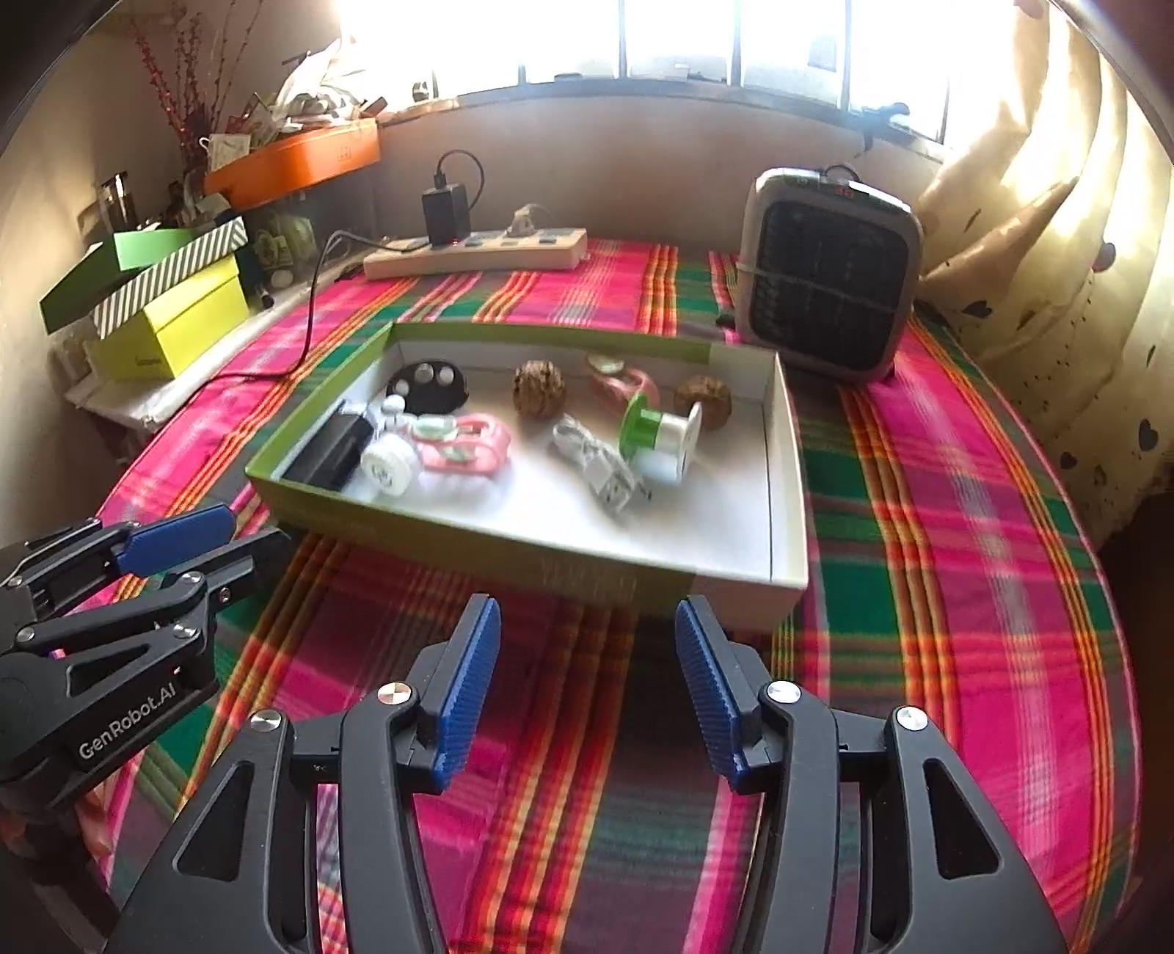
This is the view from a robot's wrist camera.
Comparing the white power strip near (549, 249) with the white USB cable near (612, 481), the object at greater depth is the white power strip.
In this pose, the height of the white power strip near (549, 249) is 1.1 inches.
